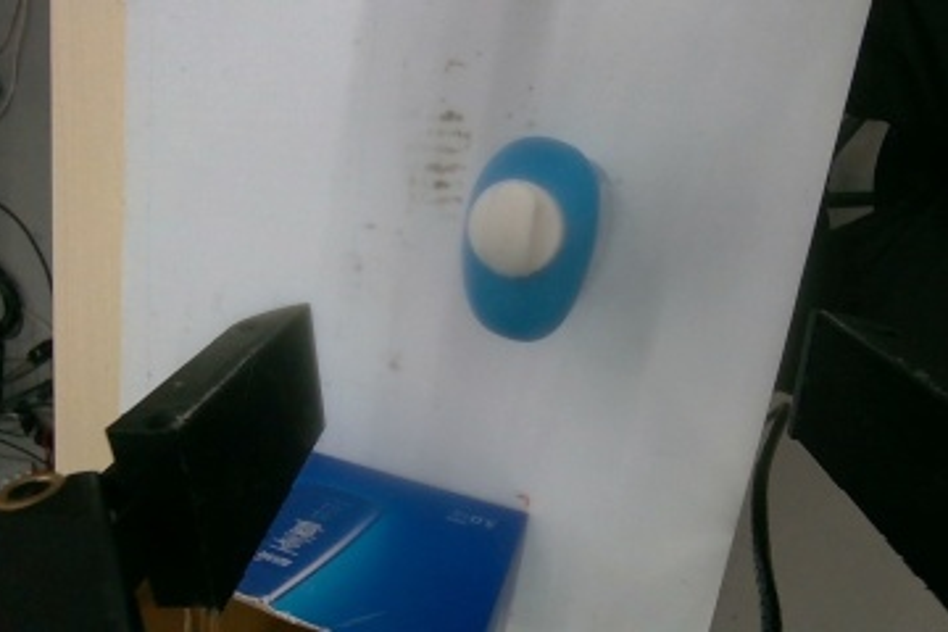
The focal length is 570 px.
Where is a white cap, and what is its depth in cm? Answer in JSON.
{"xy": [514, 227], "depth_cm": 19.3}
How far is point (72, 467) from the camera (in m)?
0.518
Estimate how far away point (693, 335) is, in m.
0.373
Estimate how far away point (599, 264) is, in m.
0.379
